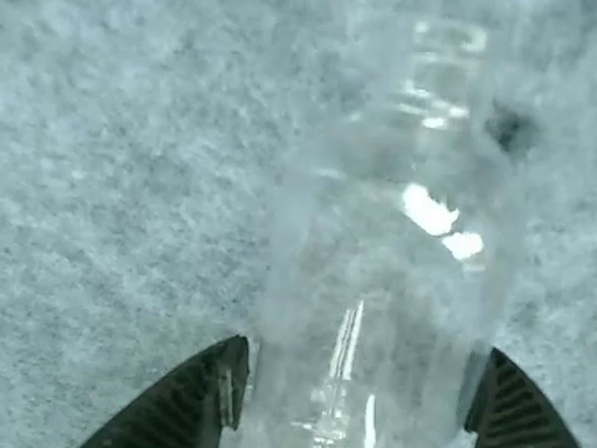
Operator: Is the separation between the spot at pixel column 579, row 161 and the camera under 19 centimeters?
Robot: Yes.
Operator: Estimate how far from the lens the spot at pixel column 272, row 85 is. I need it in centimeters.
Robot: 10.8
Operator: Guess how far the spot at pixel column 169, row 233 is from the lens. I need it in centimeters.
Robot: 12.1
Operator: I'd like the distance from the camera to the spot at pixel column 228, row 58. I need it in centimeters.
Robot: 10.6
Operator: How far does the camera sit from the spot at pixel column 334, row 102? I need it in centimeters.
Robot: 10.9
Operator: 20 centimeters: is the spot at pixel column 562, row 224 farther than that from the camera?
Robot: No.
